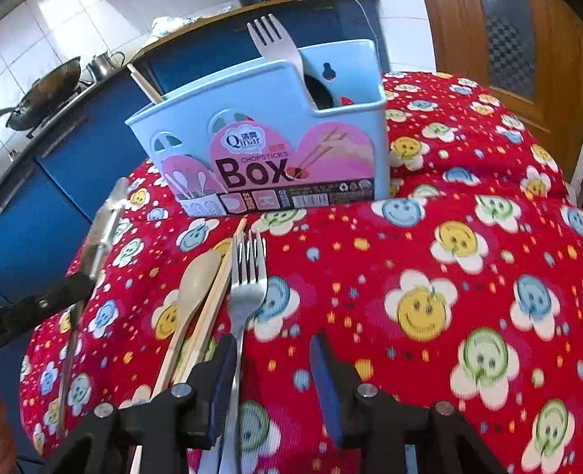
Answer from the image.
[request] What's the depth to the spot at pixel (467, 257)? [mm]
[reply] 131 millimetres
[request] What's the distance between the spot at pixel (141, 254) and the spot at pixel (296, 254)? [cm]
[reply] 15.5 centimetres
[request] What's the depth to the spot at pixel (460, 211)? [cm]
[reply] 15.4 centimetres
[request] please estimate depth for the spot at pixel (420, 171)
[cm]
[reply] 21.3 centimetres
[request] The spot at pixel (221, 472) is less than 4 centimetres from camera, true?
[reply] no
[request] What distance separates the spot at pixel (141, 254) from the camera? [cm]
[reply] 22.3 centimetres
